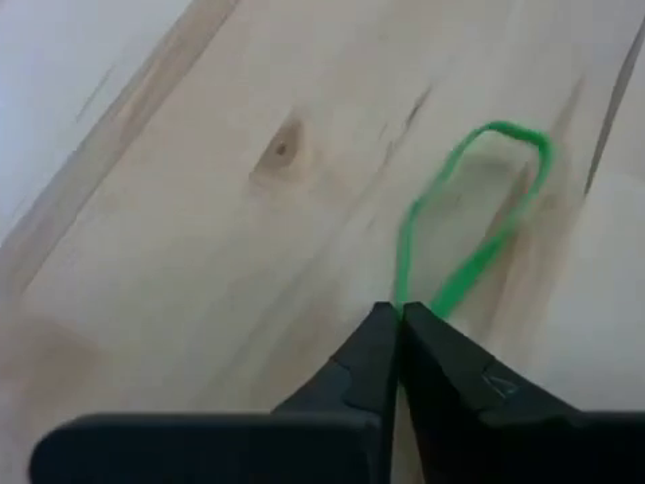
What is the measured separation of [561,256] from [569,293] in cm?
1.1

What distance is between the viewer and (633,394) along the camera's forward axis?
0.106 meters

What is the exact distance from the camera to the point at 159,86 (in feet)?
0.415

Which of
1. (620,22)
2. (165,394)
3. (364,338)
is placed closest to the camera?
(364,338)

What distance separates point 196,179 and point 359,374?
7.5cm

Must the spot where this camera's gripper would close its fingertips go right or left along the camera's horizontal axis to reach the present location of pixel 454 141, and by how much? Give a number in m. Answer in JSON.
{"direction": "right", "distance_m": 0.019}

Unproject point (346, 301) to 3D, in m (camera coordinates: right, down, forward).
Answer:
(0.006, 0.015, 0.111)

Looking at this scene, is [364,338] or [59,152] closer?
[364,338]

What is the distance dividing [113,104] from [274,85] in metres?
0.044

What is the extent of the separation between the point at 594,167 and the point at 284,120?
0.303ft

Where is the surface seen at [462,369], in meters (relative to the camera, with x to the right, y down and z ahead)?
(0.023, 0.021, 0.069)

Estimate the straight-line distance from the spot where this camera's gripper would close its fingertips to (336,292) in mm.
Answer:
18

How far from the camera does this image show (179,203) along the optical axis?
0.118 metres

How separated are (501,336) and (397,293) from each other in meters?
0.030

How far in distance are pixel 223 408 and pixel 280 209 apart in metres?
0.051

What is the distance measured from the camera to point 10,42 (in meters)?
0.129

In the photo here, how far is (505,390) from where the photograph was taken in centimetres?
6.1

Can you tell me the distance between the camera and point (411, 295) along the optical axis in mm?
112

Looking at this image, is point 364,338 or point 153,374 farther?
point 153,374

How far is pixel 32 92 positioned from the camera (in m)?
0.125

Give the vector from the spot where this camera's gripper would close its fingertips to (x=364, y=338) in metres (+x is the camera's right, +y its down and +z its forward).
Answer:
(-0.011, -0.002, -0.025)

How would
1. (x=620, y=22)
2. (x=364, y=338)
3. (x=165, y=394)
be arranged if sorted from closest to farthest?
1. (x=364, y=338)
2. (x=165, y=394)
3. (x=620, y=22)

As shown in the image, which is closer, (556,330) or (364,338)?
(364,338)

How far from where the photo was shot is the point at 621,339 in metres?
0.109

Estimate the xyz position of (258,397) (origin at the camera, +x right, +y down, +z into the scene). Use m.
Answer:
(-0.015, 0.037, 0.105)

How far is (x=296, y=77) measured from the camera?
5.05 inches

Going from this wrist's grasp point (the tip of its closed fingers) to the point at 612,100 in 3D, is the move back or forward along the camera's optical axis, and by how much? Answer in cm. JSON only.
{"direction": "forward", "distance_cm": 2.1}
